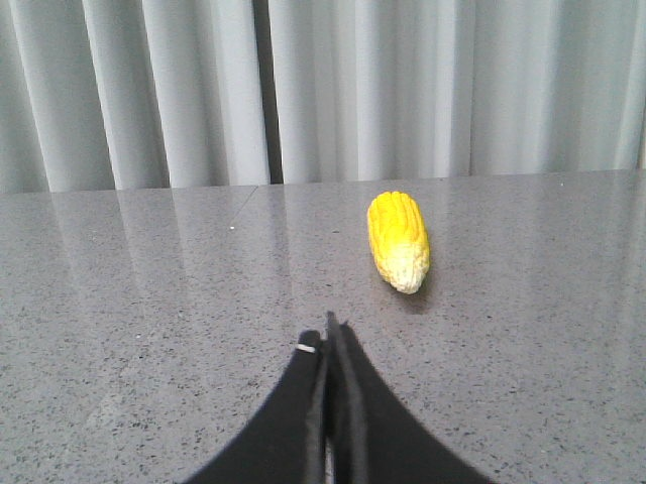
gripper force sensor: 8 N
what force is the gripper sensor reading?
the gripper force sensor reads 8 N.
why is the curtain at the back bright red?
it's not red, it's whitish grey
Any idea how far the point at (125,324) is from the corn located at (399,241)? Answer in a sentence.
Measured in 3D, the distance from the point at (125,324) to the corn located at (399,241) is 210 mm.
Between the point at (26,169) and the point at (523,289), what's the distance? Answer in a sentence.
A straight line from the point at (26,169) to the point at (523,289) would be 765 mm long.
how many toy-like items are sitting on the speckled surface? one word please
one
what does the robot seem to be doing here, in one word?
reaching
